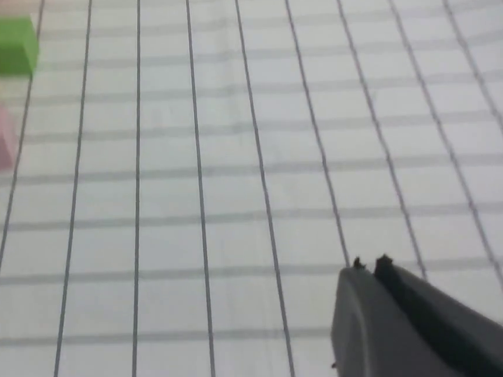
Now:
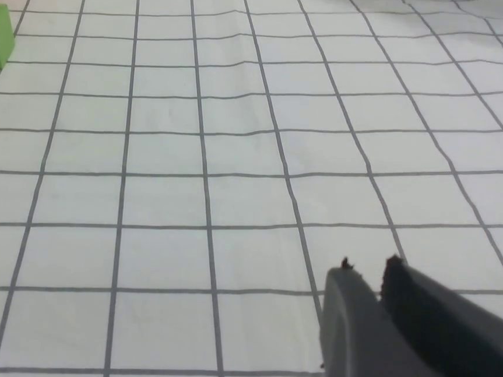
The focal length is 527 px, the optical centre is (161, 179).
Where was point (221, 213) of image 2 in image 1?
[211, 207]
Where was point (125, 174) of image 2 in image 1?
[138, 177]
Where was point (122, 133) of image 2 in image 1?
[134, 138]
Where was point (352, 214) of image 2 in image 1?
[308, 202]
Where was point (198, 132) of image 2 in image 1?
[194, 132]
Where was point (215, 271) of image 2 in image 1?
[207, 258]
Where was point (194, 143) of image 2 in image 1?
[190, 143]
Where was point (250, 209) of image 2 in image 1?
[233, 202]
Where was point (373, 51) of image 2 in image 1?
[339, 37]
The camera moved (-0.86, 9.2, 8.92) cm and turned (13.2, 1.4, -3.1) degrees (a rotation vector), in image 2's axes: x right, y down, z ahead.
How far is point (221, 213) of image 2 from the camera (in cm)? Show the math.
Match in image 1: (211, 207)
Lens distortion: small
Without the rotation = (211, 207) rotated by (-13.2, -1.4, 3.1) degrees = (195, 335)
Disparity in y = 335 - 213 = 122 px
Pixels from centre = 335 - 179 = 156 px
Depth = (focal length · move down - pixels from centre · move ahead) / disparity = (527 · 9.2 - 156 · 8.92) / 122 = (4848.4 - 1391.52) / 122 = 3456.88 / 122 = 28.3 cm
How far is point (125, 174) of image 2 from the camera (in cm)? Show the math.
Match in image 1: (138, 177)
Lens distortion: small
Without the rotation = (138, 177) rotated by (-13.2, -1.4, 3.1) degrees = (121, 299)
Disparity in y = 299 - 174 = 125 px
Pixels from centre = 299 - 179 = 120 px
Depth = (focal length · move down - pixels from centre · move ahead) / disparity = (527 · 9.2 - 120 · 8.92) / 125 = (4848.4 - 1070.4) / 125 = 3778 / 125 = 30.2 cm
